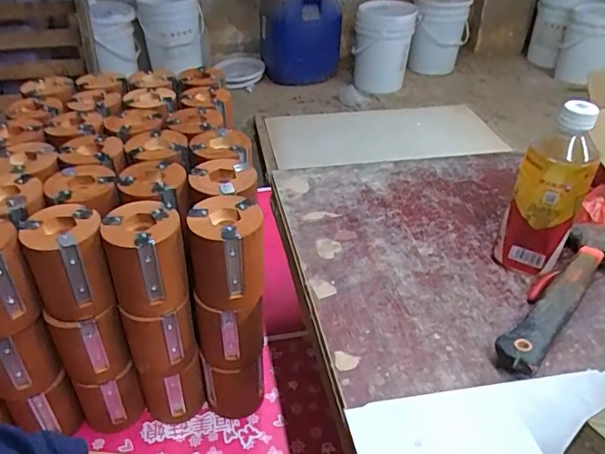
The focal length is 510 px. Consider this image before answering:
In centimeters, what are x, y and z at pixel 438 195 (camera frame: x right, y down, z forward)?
(18.4, -4.2, 69.9)

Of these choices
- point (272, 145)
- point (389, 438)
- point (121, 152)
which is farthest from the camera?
point (272, 145)

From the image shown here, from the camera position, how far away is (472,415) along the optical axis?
0.41 meters

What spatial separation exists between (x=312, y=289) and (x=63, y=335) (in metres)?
0.28

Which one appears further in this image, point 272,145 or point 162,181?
point 272,145

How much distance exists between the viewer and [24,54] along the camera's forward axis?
2375 mm

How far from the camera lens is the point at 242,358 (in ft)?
1.96

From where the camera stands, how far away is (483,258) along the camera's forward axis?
593mm

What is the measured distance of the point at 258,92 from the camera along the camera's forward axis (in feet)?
9.46

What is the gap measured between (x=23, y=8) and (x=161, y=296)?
252.2 centimetres

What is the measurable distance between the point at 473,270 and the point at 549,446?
8.60 inches

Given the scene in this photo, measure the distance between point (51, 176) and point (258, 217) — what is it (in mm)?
259

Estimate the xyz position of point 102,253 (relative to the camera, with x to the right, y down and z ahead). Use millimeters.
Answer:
(-207, 28, 518)

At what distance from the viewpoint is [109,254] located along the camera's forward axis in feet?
1.67

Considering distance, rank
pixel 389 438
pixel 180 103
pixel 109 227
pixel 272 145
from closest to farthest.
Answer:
pixel 389 438
pixel 109 227
pixel 180 103
pixel 272 145

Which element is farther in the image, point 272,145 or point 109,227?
point 272,145

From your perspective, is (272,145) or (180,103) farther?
(272,145)

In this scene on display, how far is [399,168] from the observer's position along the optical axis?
75.5cm

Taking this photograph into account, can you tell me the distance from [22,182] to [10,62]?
2347 millimetres

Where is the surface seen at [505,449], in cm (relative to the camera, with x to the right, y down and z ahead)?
(15.2, 16.7, 38.9)

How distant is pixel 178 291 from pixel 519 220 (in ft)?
1.22

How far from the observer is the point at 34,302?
534 millimetres

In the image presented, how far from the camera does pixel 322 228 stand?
627mm
